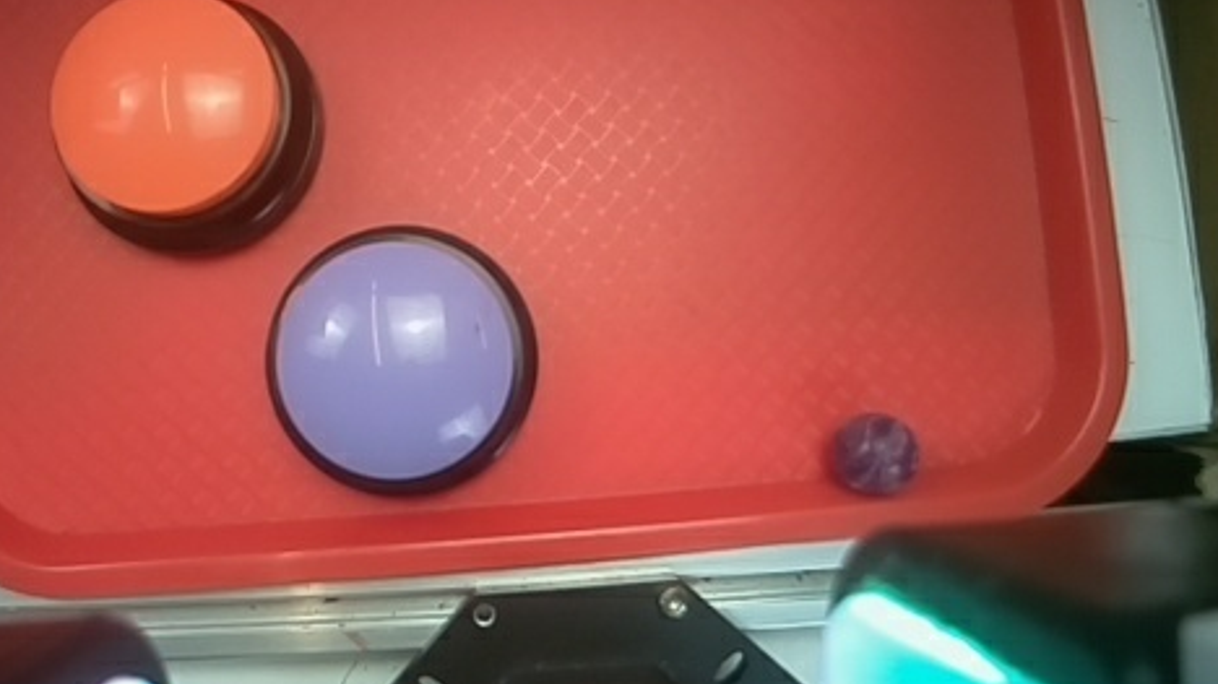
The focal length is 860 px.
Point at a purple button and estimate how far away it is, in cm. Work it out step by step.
Position in the image: (396, 360)
Edges: (269, 361), (534, 361)
Apparent size = 534 - 269 = 265 px
True size ~ 8.1 cm
Distance from the camera = focal length * true size / apparent size = 860 * 8.1 / 265 = 26.3 cm
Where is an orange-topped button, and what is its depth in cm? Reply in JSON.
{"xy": [167, 107], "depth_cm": 25.7}
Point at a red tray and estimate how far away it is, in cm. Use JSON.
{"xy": [763, 113], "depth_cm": 29.7}
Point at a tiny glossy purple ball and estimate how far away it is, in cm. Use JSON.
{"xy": [873, 453], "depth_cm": 26.7}
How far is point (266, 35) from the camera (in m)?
0.268
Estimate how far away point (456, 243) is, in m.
0.278
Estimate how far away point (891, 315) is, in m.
0.296
